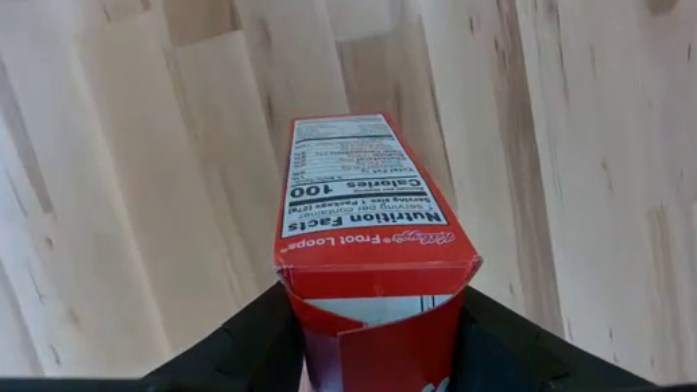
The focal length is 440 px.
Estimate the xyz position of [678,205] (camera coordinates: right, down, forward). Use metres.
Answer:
(0.167, 0.005, 0.225)

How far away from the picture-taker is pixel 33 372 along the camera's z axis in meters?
0.261

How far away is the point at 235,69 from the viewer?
22.6 centimetres

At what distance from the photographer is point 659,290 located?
0.232m

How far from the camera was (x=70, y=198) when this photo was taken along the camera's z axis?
0.242 metres

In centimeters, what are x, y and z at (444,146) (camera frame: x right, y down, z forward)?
(4.9, -2.5, 22.6)

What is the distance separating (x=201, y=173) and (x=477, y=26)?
16.0 centimetres

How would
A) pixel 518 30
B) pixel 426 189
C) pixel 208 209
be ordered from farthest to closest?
pixel 208 209 → pixel 518 30 → pixel 426 189

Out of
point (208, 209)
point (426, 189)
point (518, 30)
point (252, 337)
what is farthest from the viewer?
point (208, 209)

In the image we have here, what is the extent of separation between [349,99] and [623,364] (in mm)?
208

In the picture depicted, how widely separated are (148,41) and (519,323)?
226 millimetres

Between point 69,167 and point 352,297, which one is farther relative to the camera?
point 69,167

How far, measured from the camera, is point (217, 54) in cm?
22.5

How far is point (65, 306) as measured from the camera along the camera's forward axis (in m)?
0.253

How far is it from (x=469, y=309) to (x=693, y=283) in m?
0.217

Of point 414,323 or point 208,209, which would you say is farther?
point 208,209

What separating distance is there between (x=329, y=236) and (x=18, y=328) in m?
0.272

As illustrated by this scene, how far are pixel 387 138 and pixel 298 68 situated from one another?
9.8 cm

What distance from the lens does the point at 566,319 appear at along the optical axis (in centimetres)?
23.7

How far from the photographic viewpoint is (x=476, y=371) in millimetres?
77

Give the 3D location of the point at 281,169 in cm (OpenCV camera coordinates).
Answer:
(-3.6, -1.4, 23.3)

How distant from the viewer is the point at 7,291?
0.253m

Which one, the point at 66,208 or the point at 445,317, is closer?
the point at 445,317
